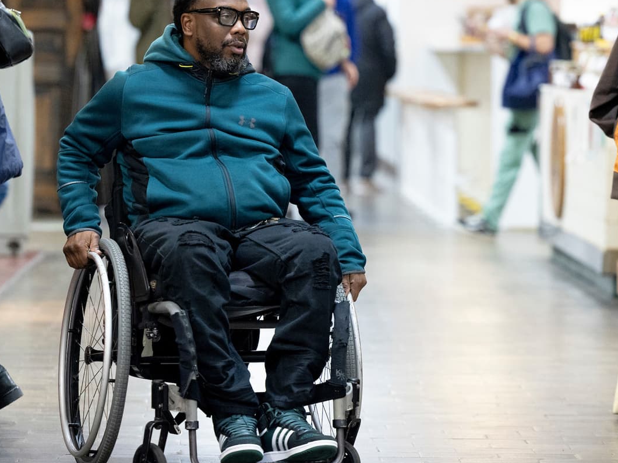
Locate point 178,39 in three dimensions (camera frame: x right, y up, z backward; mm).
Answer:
(-333, 489, -5775)

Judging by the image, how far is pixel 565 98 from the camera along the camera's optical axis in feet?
39.2

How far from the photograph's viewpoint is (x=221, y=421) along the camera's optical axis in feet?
17.2

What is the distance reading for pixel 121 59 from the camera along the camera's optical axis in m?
17.7

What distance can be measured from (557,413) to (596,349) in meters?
1.80

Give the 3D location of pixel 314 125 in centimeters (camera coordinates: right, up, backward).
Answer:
(3, 60, -1284)

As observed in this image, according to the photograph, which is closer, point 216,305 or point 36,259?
point 216,305

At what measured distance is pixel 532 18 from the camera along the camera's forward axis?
1344cm

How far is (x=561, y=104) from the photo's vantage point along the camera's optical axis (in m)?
12.1

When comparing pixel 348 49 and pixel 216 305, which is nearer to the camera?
pixel 216 305

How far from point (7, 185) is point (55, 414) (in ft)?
12.1

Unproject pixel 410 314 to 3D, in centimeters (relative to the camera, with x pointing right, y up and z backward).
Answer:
(44, -36, -980)

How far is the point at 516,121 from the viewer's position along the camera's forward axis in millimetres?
13730

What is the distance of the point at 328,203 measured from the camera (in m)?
5.76

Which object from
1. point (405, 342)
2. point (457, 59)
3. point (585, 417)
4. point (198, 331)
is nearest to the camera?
point (198, 331)

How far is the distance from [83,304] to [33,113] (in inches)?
315

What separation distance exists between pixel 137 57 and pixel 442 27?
556 cm

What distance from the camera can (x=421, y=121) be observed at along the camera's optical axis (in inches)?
672

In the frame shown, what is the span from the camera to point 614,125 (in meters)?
6.54

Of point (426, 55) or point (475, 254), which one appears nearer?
point (475, 254)

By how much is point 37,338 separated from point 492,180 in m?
8.23

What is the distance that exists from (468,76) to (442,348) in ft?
33.9

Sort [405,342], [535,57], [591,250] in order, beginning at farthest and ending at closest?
[535,57], [591,250], [405,342]
